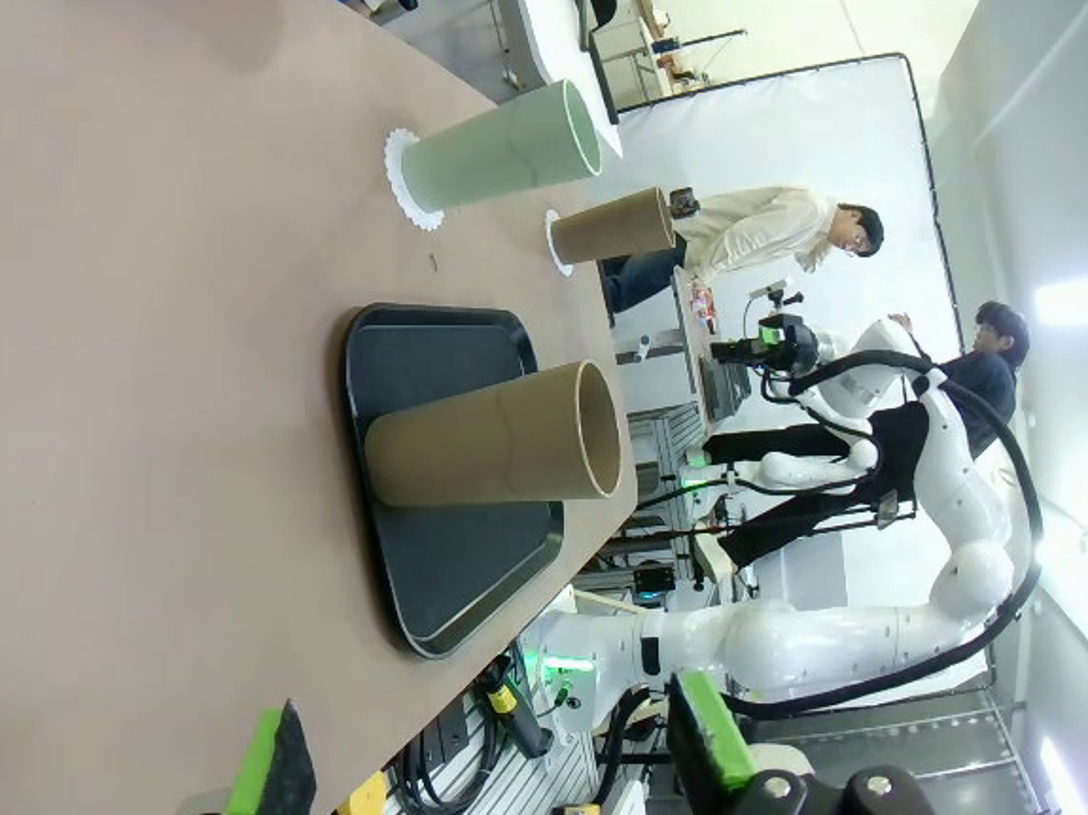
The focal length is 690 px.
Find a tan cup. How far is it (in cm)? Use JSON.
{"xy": [492, 435], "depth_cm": 40.7}
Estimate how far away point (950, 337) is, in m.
2.819
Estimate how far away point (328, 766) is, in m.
0.378
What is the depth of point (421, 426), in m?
0.437
